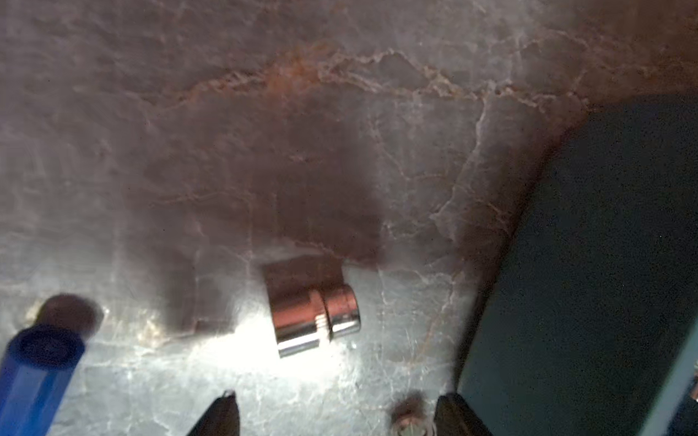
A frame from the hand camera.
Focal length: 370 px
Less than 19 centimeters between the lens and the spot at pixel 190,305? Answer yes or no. Yes.
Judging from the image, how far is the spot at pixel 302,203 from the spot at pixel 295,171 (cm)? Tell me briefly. ~1.0 centimeters
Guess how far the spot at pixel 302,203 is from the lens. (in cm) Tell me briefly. The spot at pixel 302,203 sits about 11.2 centimeters away.
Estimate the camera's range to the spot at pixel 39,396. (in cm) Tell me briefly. About 9.0 centimeters from the camera.
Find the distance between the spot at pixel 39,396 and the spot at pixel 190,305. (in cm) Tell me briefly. I get 3.9 centimeters.
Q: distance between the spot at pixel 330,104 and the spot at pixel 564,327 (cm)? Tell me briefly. 8.3 centimeters or so.
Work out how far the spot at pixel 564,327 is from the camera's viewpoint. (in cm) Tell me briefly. Close to 9.8 centimeters.
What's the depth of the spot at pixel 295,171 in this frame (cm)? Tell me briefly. Depth: 10.8 centimeters.
